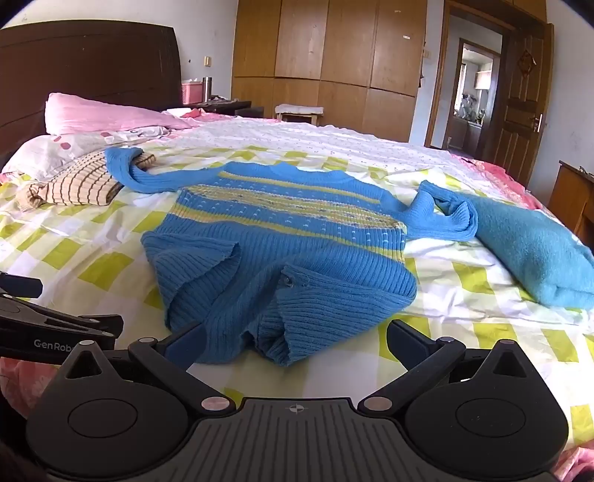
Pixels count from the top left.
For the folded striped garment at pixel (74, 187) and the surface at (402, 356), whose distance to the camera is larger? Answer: My answer is the folded striped garment at pixel (74, 187).
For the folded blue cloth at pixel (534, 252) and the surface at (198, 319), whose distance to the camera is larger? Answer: My answer is the folded blue cloth at pixel (534, 252).
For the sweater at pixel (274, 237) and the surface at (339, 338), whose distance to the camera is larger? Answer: My answer is the sweater at pixel (274, 237).
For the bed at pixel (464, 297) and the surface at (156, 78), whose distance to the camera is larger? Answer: My answer is the surface at (156, 78).
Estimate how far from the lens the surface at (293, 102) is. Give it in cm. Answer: The depth is 218.4 cm.
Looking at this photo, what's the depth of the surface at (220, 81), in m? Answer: 2.035 m.
